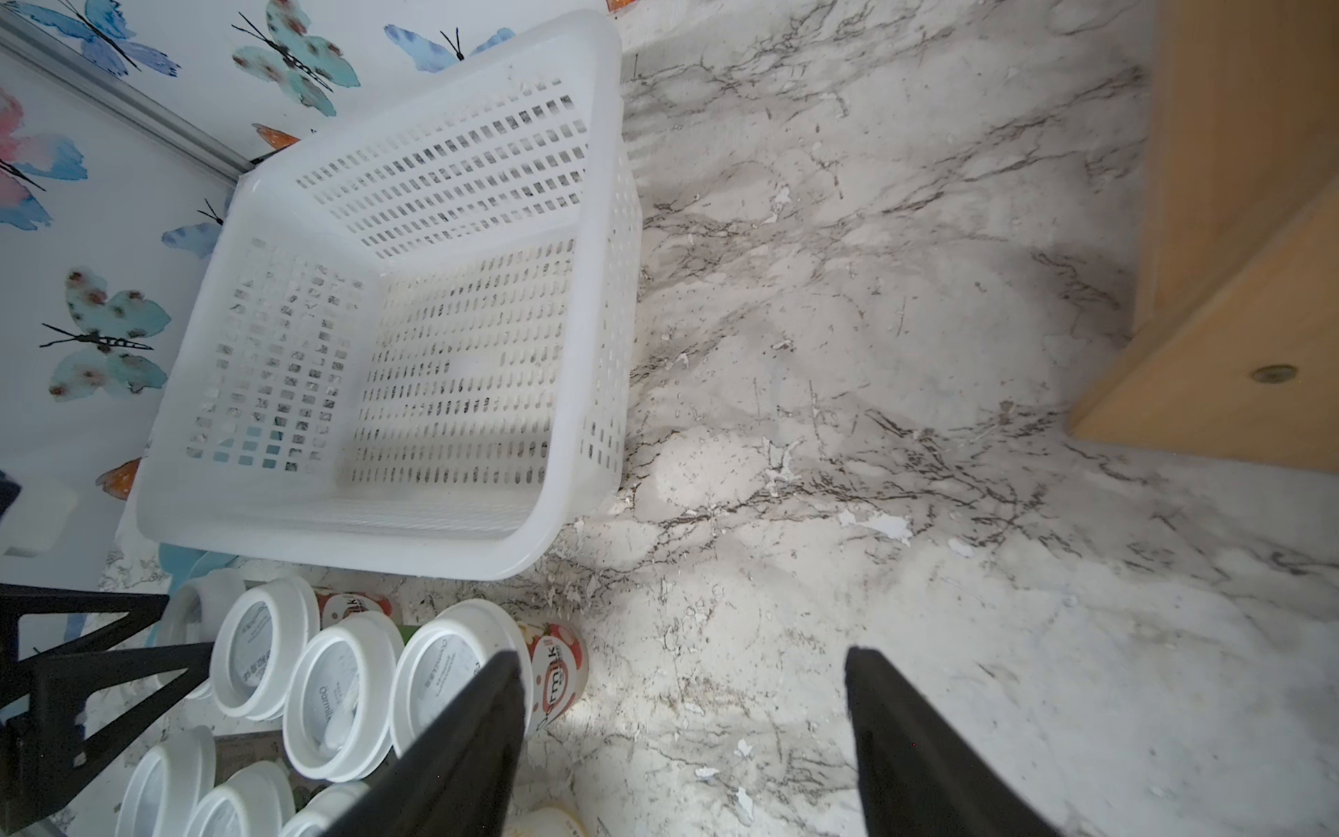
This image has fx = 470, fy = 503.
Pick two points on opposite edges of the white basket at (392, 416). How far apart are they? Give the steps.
Physical size ≈ 26.3 cm
Opposite edges: (371, 569), (410, 100)
Apparent size = sqrt((410 - 371)^2 + (569 - 100)^2) = 471 px
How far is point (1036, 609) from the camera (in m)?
0.191
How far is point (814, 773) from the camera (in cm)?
20.9
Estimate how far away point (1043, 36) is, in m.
0.247
